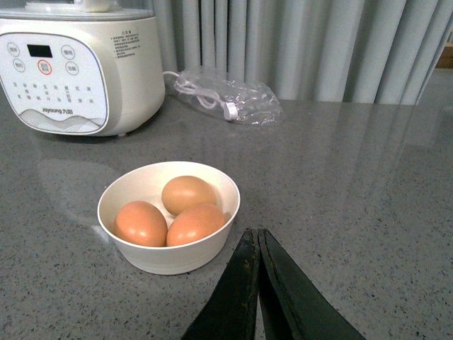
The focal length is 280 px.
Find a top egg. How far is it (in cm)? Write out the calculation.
Position in the image: (185, 193)
Endpoints: (161, 200), (210, 186)
Size in pixels = √((210 - 161)² + (200 - 186)²) = 51 px
Actual size ≈ 4.8 cm
Distance = focal length × actual size / size in pixels = 280 × 4.8 / 51 = 26.4 cm
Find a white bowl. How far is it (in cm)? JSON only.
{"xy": [142, 184], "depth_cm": 28.0}
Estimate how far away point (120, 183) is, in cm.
26.3
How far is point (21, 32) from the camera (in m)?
0.34
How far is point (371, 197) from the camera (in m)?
0.33
